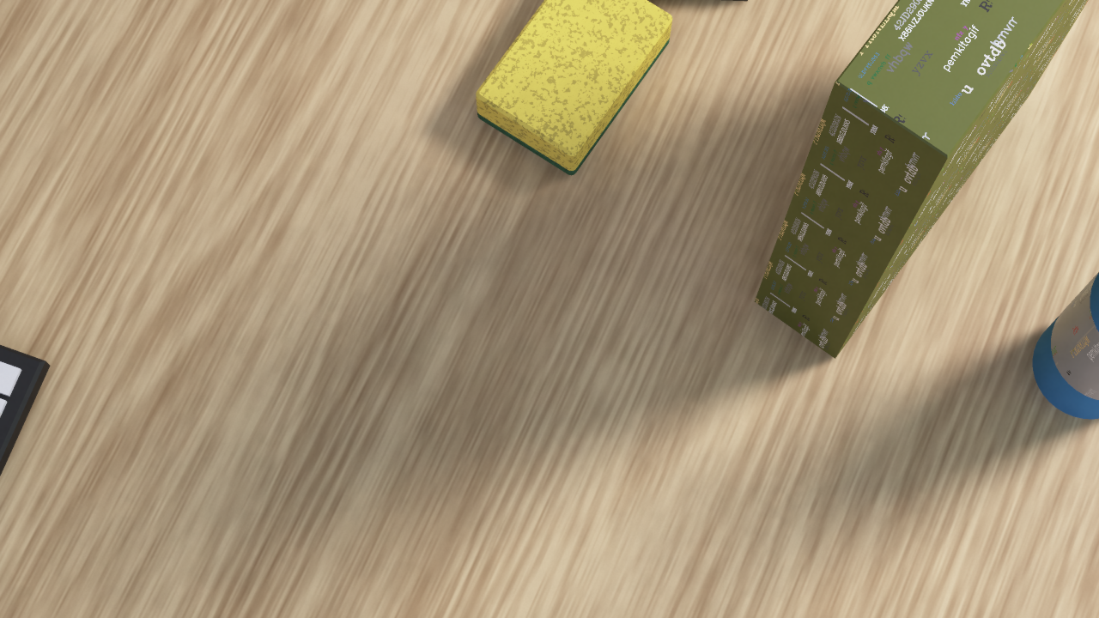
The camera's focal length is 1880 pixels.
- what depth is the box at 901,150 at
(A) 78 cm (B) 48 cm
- A
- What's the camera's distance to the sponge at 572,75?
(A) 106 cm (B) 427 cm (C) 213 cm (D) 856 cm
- A
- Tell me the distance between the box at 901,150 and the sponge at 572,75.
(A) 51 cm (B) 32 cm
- B
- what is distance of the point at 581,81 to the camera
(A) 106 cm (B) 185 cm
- A
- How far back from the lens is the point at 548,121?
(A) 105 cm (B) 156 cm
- A
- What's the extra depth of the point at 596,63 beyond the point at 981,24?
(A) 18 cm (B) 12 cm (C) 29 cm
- C
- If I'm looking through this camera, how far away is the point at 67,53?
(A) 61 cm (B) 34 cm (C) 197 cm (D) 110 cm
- D
